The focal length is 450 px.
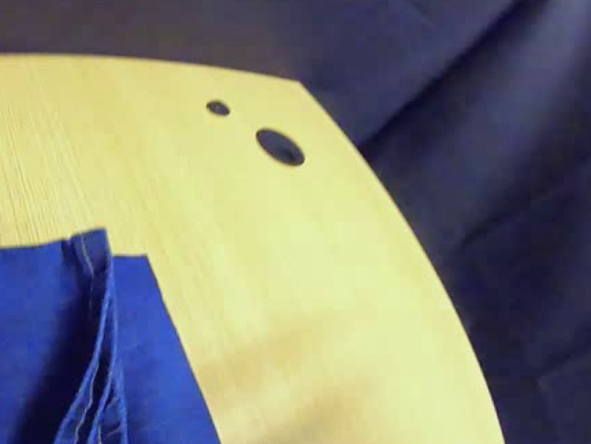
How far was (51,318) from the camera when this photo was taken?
18.0 cm

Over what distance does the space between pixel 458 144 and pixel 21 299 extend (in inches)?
27.16

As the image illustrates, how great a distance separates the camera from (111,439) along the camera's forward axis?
0.160m

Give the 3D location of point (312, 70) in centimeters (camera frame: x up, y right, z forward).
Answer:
(21.0, 3.6, 52.3)

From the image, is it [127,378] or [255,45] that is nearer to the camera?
[127,378]

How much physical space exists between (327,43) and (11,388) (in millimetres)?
488

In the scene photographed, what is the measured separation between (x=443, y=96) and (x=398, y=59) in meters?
0.152

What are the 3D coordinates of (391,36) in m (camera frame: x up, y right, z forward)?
(0.262, 0.146, 0.509)

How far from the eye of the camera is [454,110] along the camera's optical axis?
67.9 centimetres

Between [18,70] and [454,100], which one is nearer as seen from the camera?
[18,70]

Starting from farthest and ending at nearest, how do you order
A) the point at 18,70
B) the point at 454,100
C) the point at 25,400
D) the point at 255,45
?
1. the point at 454,100
2. the point at 255,45
3. the point at 18,70
4. the point at 25,400

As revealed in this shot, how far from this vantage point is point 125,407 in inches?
6.91

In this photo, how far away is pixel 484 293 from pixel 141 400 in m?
0.682

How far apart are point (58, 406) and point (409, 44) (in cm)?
59.5

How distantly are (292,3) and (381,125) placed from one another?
0.387m

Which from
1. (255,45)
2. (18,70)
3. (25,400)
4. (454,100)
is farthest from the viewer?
(454,100)

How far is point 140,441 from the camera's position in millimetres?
171

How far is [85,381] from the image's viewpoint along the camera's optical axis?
0.166m

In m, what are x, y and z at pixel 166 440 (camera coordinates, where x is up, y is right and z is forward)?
(-0.119, -0.055, 0.180)

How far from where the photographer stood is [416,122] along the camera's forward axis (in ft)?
2.381

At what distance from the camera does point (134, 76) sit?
1.202 ft

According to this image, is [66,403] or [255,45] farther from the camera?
[255,45]

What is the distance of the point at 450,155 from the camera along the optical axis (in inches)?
27.87
